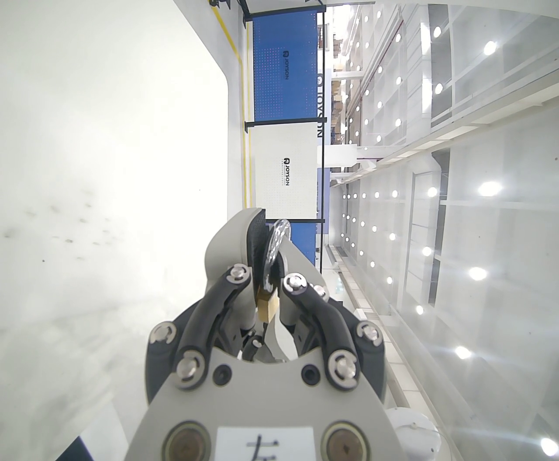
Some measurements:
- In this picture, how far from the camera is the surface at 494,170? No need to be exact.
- 4.6m
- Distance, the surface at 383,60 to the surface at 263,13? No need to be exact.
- 6.6m
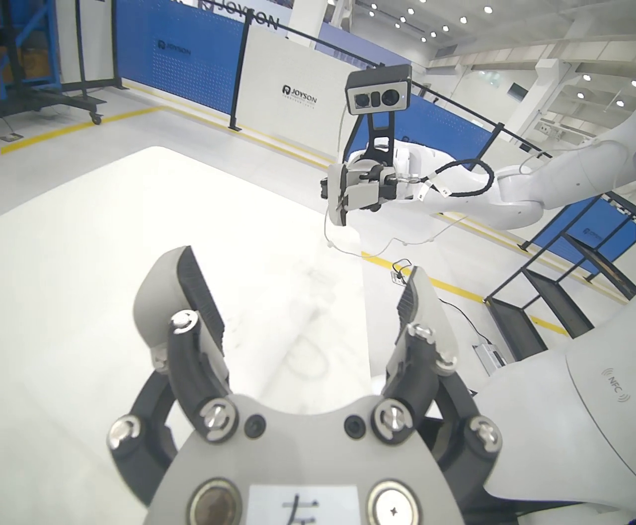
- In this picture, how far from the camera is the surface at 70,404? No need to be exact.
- 0.2m
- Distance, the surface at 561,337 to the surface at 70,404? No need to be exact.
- 3.2m
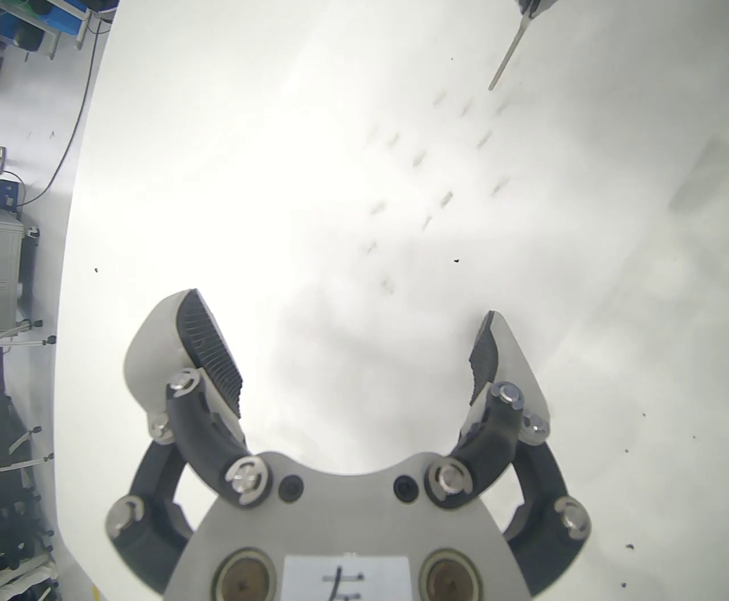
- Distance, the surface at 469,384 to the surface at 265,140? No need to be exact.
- 0.2m
